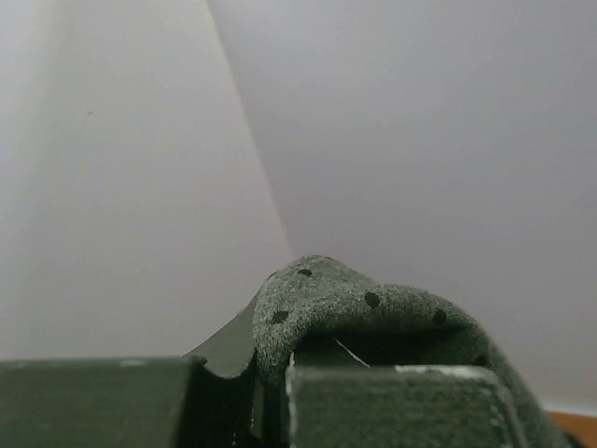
- Camera-to-point 24,185 range in inches? Number only.
= 14.4
- Who's farther from the camera here, point 144,126 or point 423,237?
= point 423,237
- Work out how far point 145,150 is from the camera's viewpoint. I need it in inches. Number only.
= 19.4
